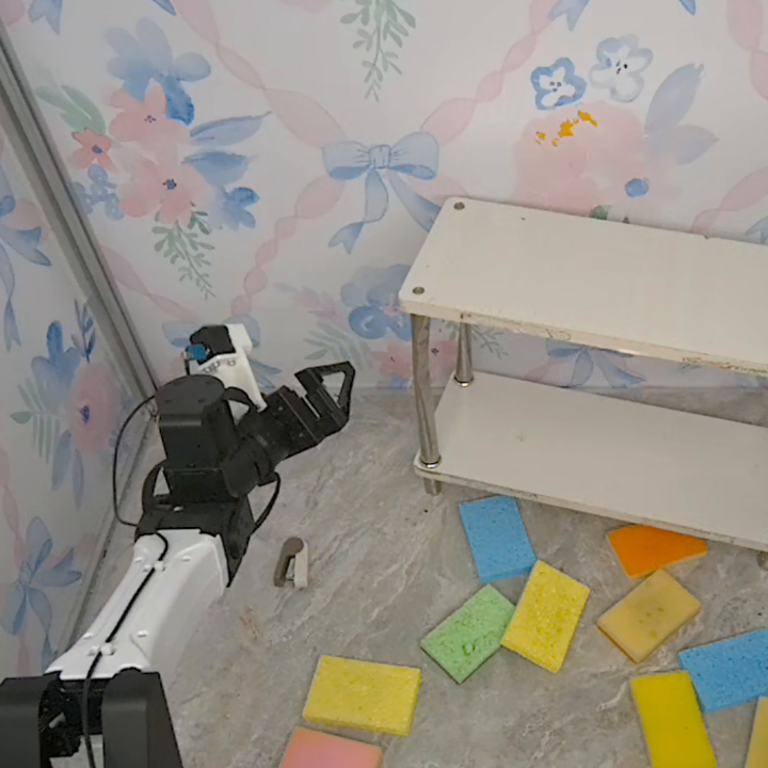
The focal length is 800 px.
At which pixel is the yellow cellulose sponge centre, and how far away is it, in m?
(542, 625), 0.957 m
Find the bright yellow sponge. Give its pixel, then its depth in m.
(672, 710), 0.909 m
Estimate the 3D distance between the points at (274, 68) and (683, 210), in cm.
52.5
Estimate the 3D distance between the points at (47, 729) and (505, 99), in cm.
79.9
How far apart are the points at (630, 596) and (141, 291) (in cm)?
79.2
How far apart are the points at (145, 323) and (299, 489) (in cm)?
33.8
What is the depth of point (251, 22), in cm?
85.7
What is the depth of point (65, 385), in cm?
104.3
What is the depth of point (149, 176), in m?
0.992
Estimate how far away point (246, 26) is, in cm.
86.3
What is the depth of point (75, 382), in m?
1.071
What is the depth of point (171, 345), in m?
1.194
